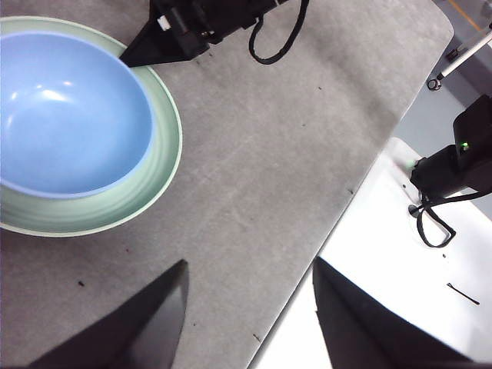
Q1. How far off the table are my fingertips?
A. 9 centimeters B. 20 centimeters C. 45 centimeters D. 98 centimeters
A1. B

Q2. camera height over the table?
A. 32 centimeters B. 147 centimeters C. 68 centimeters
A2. A

